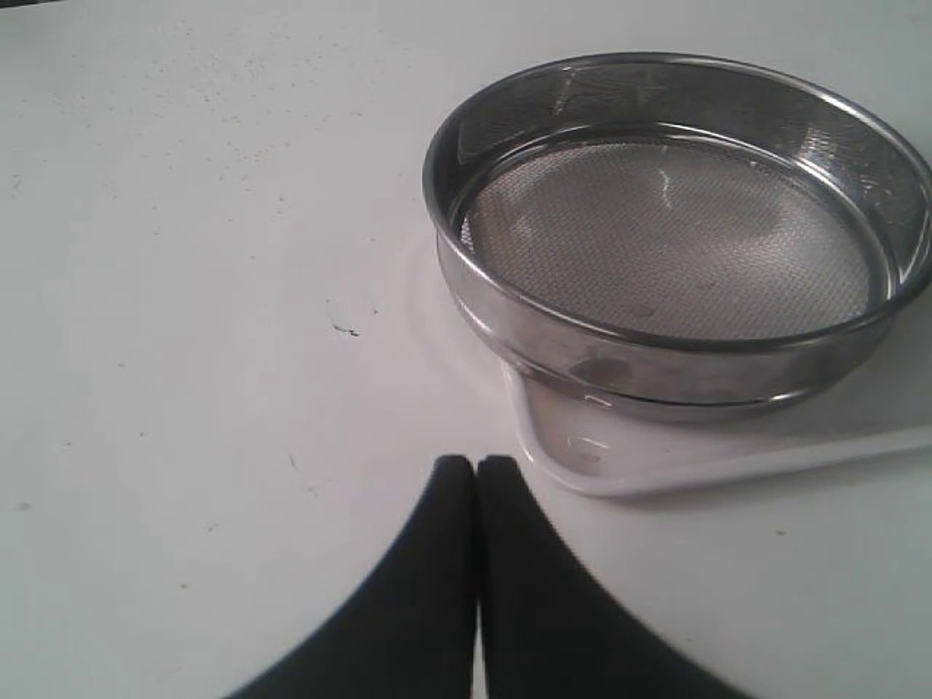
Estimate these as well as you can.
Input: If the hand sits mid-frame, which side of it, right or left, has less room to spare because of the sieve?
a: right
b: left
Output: a
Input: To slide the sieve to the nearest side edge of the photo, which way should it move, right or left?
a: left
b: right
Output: b
